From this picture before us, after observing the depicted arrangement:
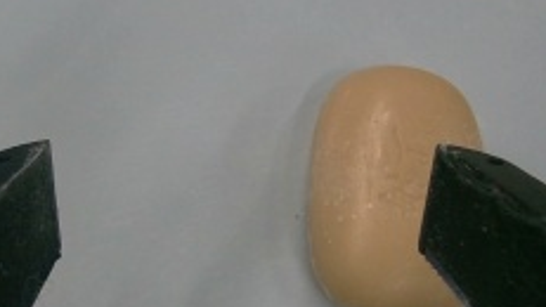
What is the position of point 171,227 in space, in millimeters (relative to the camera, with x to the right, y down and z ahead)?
(-38, 28, 185)

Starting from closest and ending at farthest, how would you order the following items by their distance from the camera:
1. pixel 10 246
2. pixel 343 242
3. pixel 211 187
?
pixel 10 246, pixel 343 242, pixel 211 187

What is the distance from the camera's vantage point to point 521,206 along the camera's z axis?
8.7 centimetres

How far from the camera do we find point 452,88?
0.644 ft

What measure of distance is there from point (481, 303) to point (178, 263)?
0.112 m

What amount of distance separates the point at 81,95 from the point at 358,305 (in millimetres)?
134

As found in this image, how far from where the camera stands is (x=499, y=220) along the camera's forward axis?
0.292 feet

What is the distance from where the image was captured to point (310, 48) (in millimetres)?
220

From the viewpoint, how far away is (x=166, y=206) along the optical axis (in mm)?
188

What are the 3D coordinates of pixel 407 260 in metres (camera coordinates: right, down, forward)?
(0.041, 0.034, 0.164)

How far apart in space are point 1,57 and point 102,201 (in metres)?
0.082

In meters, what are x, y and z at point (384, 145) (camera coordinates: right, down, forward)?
(0.036, -0.002, 0.178)

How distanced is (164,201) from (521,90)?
0.487 ft

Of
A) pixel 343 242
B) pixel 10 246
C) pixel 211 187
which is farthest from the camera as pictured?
pixel 211 187

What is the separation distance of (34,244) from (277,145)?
0.123m

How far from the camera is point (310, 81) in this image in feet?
0.703

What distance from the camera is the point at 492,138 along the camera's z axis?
210 mm

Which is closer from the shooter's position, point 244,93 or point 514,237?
point 514,237

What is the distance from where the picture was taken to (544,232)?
0.080 meters

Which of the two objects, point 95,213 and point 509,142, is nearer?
point 95,213

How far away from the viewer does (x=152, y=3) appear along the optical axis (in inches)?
8.79

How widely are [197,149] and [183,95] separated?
0.082 feet

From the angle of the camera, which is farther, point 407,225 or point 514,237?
point 407,225
